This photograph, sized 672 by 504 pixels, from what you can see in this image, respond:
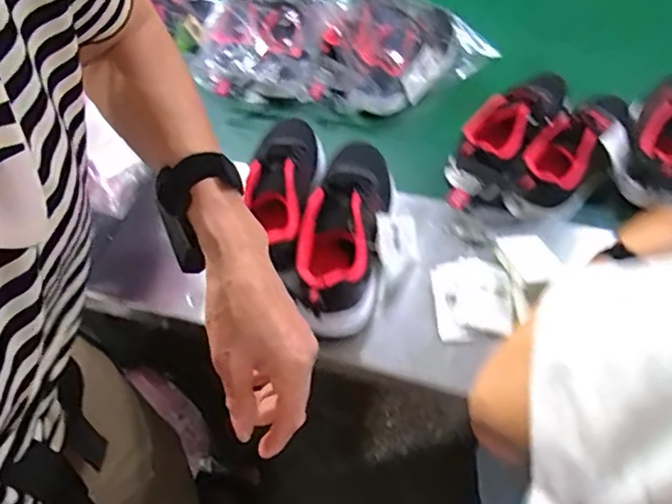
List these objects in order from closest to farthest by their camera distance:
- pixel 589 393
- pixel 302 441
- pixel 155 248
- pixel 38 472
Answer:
pixel 589 393
pixel 38 472
pixel 155 248
pixel 302 441

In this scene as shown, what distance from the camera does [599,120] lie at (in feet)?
2.23

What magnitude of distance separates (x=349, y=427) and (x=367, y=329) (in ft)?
2.20

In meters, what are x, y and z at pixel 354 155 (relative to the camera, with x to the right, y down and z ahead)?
(0.023, -0.116, 0.685)

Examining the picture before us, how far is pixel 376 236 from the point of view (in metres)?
0.61

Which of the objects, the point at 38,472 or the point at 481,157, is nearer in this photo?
the point at 38,472

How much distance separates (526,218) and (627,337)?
0.40 m

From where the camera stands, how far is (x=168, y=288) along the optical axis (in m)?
0.65

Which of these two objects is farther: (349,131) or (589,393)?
(349,131)

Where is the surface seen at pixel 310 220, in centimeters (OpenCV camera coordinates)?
(-2.7, -3.4, 60.7)

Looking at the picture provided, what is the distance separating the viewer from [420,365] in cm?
59.2

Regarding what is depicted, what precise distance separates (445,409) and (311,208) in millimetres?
732

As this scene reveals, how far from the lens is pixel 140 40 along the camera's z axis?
0.41m

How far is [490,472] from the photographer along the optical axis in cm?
61.7

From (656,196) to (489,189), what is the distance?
0.625 ft

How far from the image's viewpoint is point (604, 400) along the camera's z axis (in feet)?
0.99

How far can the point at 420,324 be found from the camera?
0.61m

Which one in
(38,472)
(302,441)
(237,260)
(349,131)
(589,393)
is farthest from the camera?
(302,441)

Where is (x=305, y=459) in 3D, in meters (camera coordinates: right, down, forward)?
(-0.062, 0.423, 1.172)

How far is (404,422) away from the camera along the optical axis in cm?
122.1

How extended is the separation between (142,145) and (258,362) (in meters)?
0.18

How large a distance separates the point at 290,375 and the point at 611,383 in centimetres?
19.4

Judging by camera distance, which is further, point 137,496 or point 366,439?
point 366,439
